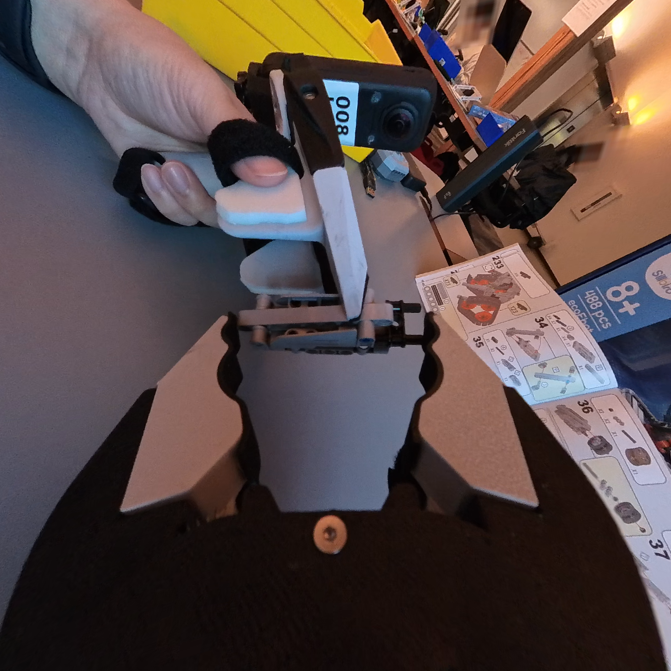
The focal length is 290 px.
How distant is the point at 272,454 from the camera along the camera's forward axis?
15.9 cm

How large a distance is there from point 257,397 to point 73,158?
17.0 centimetres

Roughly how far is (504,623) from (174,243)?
20.8 centimetres

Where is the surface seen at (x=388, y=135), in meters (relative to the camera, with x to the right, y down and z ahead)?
(0.036, -0.139, 0.199)

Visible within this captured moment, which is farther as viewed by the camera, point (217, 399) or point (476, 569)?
point (217, 399)

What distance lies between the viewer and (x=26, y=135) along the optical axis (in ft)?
0.492

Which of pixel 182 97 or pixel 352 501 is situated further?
pixel 352 501

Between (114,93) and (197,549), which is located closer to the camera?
(197,549)

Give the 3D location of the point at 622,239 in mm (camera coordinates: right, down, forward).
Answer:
(4654, -1559, 4649)

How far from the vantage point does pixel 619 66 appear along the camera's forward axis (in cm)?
435.5

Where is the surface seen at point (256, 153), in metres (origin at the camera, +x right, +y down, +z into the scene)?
(-0.033, -0.076, 0.119)

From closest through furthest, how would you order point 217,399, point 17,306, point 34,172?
point 217,399, point 17,306, point 34,172

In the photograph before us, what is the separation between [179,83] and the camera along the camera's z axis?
0.127 meters

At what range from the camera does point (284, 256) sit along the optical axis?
0.164m

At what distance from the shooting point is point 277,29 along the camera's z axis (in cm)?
26.4

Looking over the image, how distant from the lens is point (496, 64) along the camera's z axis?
6.016 ft

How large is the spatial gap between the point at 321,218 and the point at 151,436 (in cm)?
10.0

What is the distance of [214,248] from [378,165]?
332mm

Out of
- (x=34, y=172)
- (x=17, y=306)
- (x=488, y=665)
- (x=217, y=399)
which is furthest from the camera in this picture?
(x=34, y=172)

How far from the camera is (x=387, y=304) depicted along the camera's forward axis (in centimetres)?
12.5

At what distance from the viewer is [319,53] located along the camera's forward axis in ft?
0.935

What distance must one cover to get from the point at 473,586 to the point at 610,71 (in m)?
7.332

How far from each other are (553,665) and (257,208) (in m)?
0.143
